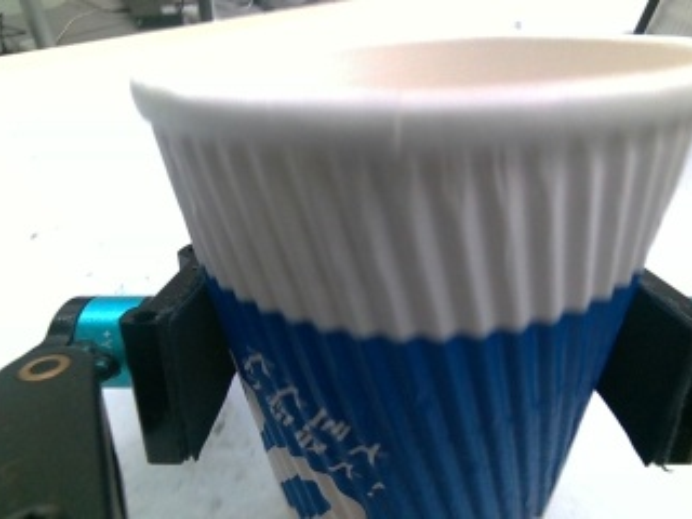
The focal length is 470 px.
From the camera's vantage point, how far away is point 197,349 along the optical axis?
79 millimetres

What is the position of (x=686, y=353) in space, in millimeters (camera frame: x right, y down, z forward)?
(52, 14, 69)

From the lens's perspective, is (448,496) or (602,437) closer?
(448,496)

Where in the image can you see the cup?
(422, 249)

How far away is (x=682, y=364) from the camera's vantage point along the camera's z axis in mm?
70

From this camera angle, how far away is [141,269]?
162mm

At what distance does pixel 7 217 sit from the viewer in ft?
0.571

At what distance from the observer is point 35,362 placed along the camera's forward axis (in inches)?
2.56

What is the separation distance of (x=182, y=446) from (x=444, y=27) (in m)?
0.359

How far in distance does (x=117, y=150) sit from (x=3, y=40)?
70.78 inches

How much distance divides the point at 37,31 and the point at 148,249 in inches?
64.76

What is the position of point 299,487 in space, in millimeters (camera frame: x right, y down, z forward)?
(-8, 38, 79)

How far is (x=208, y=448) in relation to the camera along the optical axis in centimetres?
12.2

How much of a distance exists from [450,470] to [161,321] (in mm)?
53

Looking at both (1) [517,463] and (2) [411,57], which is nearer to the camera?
(1) [517,463]

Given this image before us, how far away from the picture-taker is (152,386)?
0.242ft

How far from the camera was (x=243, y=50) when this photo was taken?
0.290 meters
